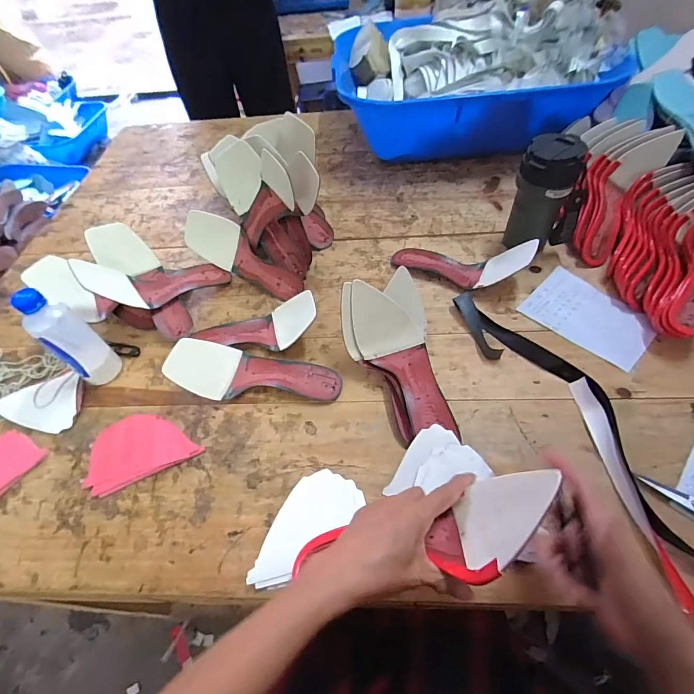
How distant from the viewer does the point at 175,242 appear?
0.82m

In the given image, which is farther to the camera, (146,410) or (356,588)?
(146,410)

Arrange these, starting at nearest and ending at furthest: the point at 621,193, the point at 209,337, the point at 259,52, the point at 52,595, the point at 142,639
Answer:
1. the point at 52,595
2. the point at 209,337
3. the point at 621,193
4. the point at 142,639
5. the point at 259,52

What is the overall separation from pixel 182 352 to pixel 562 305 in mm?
604

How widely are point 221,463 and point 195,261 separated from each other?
1.479ft

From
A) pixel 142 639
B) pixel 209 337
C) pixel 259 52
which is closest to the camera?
pixel 209 337

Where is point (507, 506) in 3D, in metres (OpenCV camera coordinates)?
(0.134, 0.133, 0.322)

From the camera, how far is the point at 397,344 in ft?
1.83

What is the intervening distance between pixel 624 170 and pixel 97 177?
120.5cm

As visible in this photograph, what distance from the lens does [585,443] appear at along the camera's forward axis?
495mm

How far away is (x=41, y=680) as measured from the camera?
3.029 feet

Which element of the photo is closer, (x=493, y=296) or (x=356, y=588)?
(x=356, y=588)

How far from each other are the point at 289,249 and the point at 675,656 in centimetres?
67.8

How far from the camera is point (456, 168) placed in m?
0.92

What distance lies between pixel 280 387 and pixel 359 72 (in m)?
0.90

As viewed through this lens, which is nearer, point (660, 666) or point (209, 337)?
point (660, 666)

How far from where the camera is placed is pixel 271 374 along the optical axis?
1.890ft

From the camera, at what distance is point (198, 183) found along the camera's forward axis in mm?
963

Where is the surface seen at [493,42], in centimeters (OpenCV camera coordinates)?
(34.3, -71.3, 90.3)

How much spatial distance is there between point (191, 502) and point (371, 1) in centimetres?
221.2

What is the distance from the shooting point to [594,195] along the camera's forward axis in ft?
2.32

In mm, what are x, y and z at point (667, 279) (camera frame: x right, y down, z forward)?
(508, -107, 611)

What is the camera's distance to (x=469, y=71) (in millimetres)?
911
